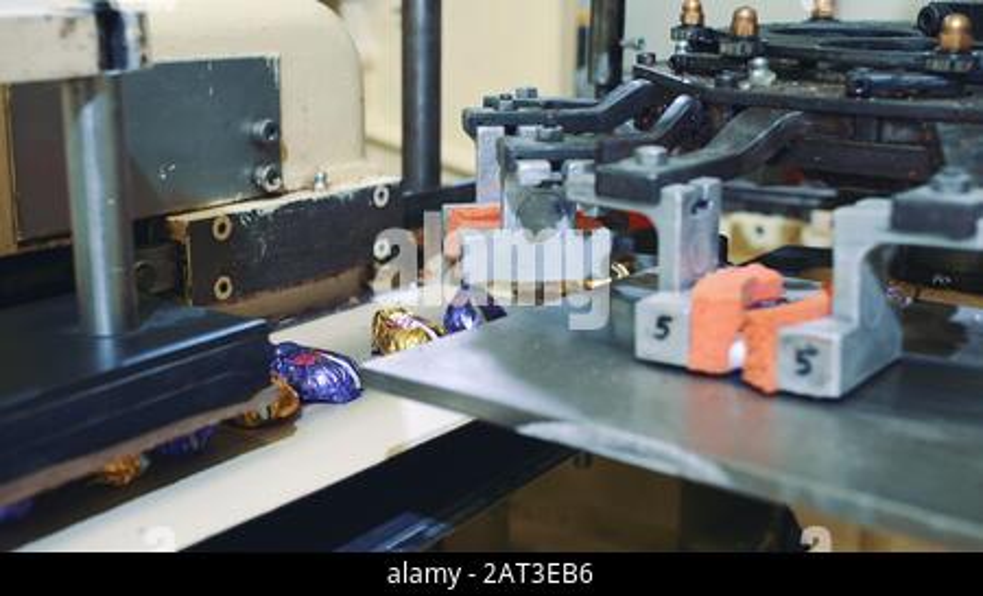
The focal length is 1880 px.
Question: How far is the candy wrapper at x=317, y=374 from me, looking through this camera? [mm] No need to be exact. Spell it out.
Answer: seven hundred eighty-six millimetres

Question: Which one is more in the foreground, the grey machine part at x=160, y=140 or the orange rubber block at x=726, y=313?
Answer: the orange rubber block

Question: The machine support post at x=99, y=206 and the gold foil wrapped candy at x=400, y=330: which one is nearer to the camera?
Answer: the machine support post

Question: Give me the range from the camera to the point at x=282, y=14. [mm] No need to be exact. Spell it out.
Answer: eight hundred seventy millimetres

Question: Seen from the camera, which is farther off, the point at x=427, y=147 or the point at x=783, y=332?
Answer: the point at x=427, y=147

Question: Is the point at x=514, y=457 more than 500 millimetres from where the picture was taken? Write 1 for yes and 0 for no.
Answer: 1

